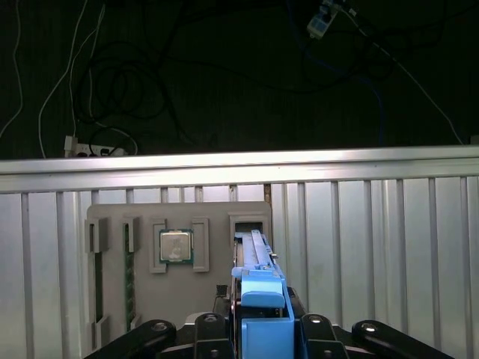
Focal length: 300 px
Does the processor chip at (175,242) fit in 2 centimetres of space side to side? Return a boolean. false
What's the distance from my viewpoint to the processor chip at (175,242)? 32.2 centimetres
